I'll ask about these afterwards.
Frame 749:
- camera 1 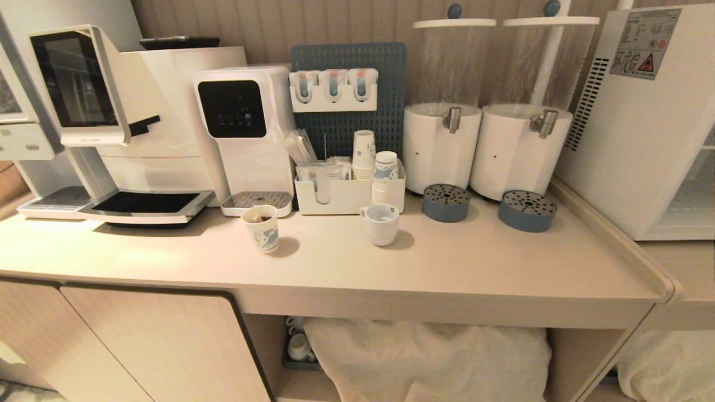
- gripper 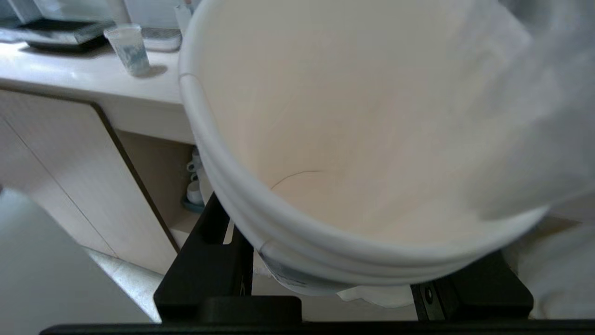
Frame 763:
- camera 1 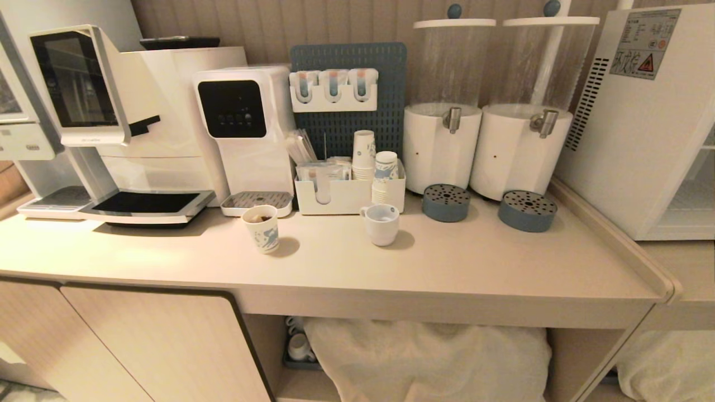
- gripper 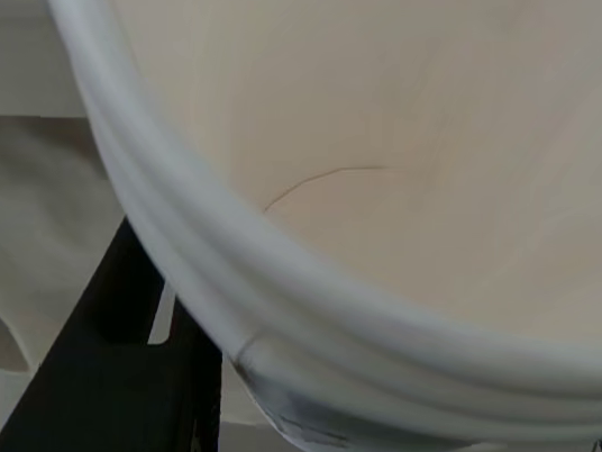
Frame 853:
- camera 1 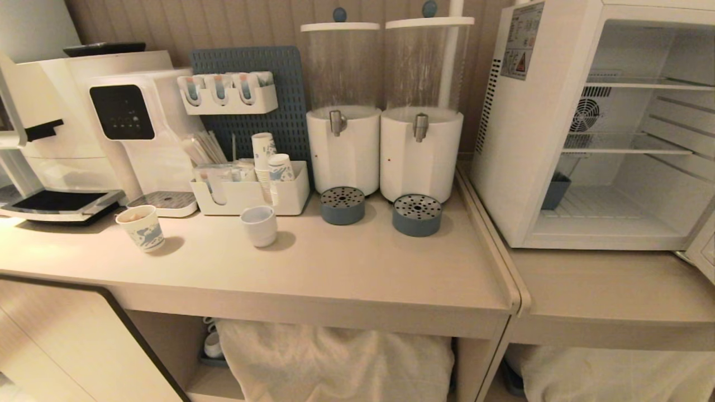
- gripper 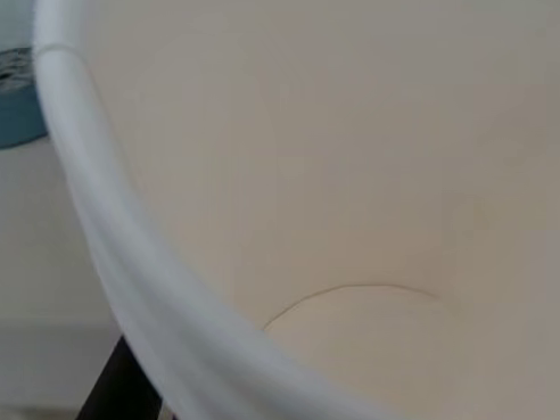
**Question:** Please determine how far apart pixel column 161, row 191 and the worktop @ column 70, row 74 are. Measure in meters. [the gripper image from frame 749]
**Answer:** 0.39

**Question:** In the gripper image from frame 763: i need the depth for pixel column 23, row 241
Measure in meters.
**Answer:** 0.84

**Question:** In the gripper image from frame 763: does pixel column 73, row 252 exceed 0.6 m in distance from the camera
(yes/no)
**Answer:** Yes.

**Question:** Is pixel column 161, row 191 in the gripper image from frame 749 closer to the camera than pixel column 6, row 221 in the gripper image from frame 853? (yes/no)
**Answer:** No.

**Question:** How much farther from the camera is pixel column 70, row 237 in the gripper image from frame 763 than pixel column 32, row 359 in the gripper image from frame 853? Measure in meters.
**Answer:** 0.30

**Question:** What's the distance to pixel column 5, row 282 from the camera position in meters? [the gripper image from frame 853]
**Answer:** 0.54

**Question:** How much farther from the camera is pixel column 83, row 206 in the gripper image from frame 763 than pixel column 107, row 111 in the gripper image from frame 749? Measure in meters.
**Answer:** 0.13

